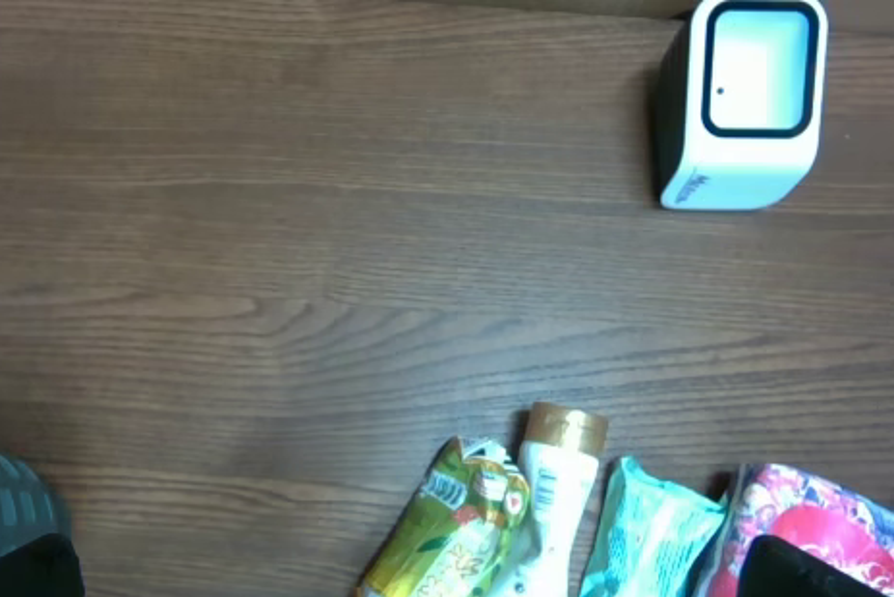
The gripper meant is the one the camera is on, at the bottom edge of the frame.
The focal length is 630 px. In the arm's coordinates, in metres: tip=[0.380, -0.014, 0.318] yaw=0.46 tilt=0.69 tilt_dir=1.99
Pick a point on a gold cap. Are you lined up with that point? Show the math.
Gold cap: pixel (570, 427)
Spot straight below the gripper: (378, 516)
Error right in the image ~ 0.114 m
Error up in the image ~ 0.054 m
Image right, in the arm's axes = (cos(yaw), sin(yaw)) = (cos(0.46), sin(0.46)) = (0.896, 0.444)
Image up, in the arm's axes = (-sin(yaw), cos(yaw)) = (-0.444, 0.896)
Move = error right * image right + error up * image up = 0.114 * (0.896, 0.444) + 0.054 * (-0.444, 0.896) = (0.078, 0.099) m
New position = tip + move = (0.380, -0.014) + (0.078, 0.099) = (0.458, 0.085) m
Length of the move = sqrt(0.078**2 + 0.099**2) = 0.126 m
Lined up (within 0.02 m)? 0.126 >= 0.02, so no
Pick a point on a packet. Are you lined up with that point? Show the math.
Packet: pixel (427, 580)
Spot straight below the gripper: (378, 516)
Error right in the image ~ 0.029 m
Error up in the image ~ -0.033 m
Image right, in the arm's axes = (cos(yaw), sin(yaw)) = (cos(0.46), sin(0.46)) = (0.896, 0.444)
Image up, in the arm's axes = (-sin(yaw), cos(yaw)) = (-0.444, 0.896)
Move = error right * image right + error up * image up = 0.029 * (0.896, 0.444) + (-0.033) * (-0.444, 0.896) = (0.041, -0.017) m
New position = tip + move = (0.380, -0.014) + (0.041, -0.017) = (0.421, -0.031) m
Length of the move = sqrt(0.041**2 + (-0.017)**2) = 0.044 m
Lined up (within 0.02 m)? 0.044 >= 0.02, so no
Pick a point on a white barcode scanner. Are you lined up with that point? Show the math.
White barcode scanner: pixel (740, 78)
Spot straight below the gripper: (378, 516)
Error right in the image ~ 0.228 m
Error up in the image ~ 0.278 m
Image right, in the arm's axes = (cos(yaw), sin(yaw)) = (cos(0.46), sin(0.46)) = (0.896, 0.444)
Image up, in the arm's axes = (-sin(yaw), cos(yaw)) = (-0.444, 0.896)
Move = error right * image right + error up * image up = 0.228 * (0.896, 0.444) + 0.278 * (-0.444, 0.896) = (0.081, 0.350) m
New position = tip + move = (0.380, -0.014) + (0.081, 0.350) = (0.461, 0.336) m
Length of the move = sqrt(0.081**2 + 0.350**2) = 0.359 m
Lined up (within 0.02 m)? 0.359 >= 0.02, so no
